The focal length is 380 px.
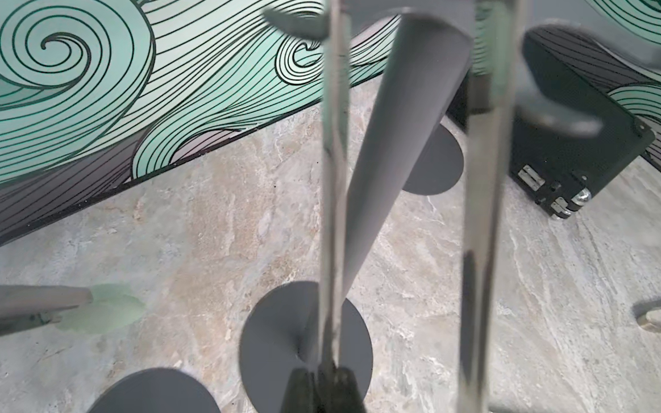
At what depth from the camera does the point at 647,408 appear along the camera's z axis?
1.478 feet

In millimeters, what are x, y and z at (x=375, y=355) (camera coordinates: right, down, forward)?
(48, 149, 437)

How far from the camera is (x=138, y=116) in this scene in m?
0.443

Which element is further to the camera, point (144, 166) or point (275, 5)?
point (144, 166)

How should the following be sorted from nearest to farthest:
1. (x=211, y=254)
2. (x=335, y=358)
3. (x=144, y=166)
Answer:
(x=335, y=358) < (x=211, y=254) < (x=144, y=166)

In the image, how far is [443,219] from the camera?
52.6 cm

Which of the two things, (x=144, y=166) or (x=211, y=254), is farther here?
(x=144, y=166)

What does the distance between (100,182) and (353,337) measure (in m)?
0.361

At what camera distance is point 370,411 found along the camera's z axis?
411 mm

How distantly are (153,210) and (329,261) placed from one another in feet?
1.497

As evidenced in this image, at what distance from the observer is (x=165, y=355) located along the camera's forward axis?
0.407 metres

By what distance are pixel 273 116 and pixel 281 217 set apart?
167mm

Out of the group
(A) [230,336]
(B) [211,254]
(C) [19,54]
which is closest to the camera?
(C) [19,54]

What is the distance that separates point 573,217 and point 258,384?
1.534 ft

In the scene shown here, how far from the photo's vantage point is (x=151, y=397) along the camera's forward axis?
0.388 meters

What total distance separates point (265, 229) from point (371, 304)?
0.154m

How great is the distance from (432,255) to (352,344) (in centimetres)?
14.7

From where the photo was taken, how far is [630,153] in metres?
0.547

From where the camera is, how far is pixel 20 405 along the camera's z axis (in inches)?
14.55

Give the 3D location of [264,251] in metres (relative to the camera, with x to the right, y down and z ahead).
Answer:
(-0.082, 0.050, 0.472)

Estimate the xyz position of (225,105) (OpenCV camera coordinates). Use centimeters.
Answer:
(-14.6, -13.1, 51.0)

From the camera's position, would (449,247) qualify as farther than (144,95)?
Yes

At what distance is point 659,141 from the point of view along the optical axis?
2.200ft
